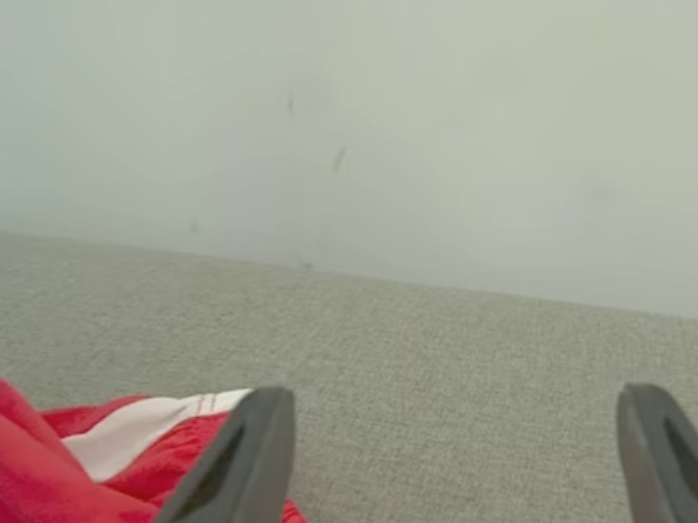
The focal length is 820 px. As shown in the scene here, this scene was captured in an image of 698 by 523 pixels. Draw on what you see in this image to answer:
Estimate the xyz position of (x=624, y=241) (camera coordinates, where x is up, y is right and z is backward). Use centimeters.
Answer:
(1.4, 18.0, -52.0)

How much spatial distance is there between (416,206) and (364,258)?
0.059m

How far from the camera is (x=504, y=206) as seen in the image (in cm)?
53.8

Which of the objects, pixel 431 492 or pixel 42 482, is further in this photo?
pixel 431 492

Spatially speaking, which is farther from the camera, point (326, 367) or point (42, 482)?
point (326, 367)

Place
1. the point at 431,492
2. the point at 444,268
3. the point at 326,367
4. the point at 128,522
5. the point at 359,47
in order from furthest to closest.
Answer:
the point at 444,268 → the point at 359,47 → the point at 326,367 → the point at 431,492 → the point at 128,522

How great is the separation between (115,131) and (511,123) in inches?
11.00

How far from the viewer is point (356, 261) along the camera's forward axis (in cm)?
59.6

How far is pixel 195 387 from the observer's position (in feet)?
1.031

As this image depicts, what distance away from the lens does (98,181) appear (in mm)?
635

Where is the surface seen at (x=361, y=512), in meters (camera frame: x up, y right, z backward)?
(-0.078, 0.004, -0.251)

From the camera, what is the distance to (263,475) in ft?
0.307

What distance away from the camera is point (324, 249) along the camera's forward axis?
1.972 ft

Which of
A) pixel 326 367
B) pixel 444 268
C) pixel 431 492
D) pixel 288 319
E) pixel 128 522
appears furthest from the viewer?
pixel 444 268

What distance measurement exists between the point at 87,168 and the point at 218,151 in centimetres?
10.8

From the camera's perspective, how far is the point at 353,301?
38.8cm

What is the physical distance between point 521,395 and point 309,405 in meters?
0.080

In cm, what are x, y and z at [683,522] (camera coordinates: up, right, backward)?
(-2.6, 3.3, -7.7)

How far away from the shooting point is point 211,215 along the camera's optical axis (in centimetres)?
61.8

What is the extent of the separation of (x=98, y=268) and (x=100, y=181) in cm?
23.2

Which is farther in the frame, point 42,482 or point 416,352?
point 416,352

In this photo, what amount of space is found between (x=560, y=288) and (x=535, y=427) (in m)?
0.280

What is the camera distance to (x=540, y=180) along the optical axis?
52.2 centimetres
